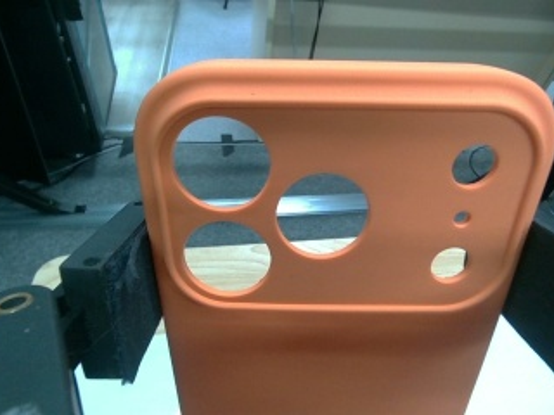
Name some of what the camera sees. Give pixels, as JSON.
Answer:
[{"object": "phone case", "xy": [343, 286]}]

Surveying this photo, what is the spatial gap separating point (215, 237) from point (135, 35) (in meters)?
1.633

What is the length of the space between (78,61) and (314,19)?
76.5cm

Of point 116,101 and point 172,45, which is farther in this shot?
point 172,45

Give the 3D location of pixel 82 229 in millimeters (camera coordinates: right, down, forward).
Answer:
(-605, 67, 1172)

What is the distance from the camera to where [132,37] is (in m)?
2.164

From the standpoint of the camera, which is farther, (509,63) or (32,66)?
(509,63)

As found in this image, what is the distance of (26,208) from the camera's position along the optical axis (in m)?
1.205

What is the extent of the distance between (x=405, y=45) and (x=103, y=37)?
122.7 centimetres

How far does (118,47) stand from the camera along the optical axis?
205.6cm

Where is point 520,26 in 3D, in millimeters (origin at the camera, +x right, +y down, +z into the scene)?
(904, -673, 1362)

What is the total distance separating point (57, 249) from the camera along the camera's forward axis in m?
1.115

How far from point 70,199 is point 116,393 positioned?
3.769 ft

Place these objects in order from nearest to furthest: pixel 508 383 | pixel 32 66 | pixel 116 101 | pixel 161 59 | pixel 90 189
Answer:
1. pixel 508 383
2. pixel 32 66
3. pixel 90 189
4. pixel 116 101
5. pixel 161 59

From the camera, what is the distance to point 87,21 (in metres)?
1.363

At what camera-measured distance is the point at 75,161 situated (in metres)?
1.356

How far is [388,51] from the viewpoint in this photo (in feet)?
4.511

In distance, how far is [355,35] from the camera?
131.1cm
